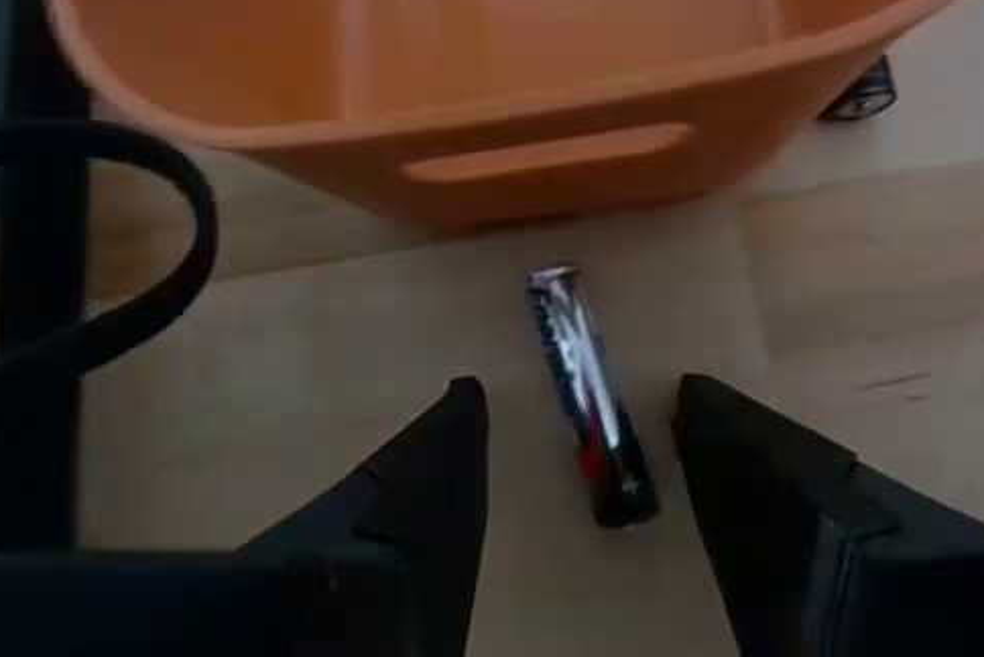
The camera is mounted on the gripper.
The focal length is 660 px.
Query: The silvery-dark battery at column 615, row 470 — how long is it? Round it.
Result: 4 centimeters
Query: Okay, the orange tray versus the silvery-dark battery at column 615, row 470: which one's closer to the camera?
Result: The silvery-dark battery
